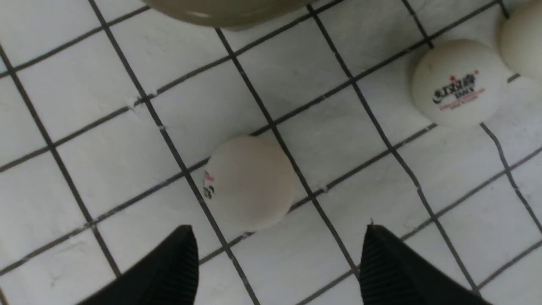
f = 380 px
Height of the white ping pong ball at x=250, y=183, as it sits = 1.3 in
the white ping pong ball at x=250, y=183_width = 1.6 in
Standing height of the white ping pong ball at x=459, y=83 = 1.5 in
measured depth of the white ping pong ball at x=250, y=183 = 5.9 in
